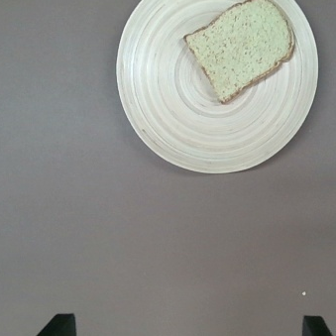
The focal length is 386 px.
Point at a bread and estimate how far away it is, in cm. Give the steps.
Position in the image: (242, 46)
Edge pixels: (204, 71), (286, 18)
Span in pixels = √((286 - 204)² + (71 - 18)²) = 98 px
True span ≈ 14.1 cm
Distance from the camera = focal length · true span / span in pixels = 386 · 14.1 / 98 = 55.5 cm
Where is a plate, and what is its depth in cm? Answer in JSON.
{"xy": [180, 109], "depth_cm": 60.7}
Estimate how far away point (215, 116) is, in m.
0.609
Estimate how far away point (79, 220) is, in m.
0.656
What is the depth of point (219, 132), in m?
0.609
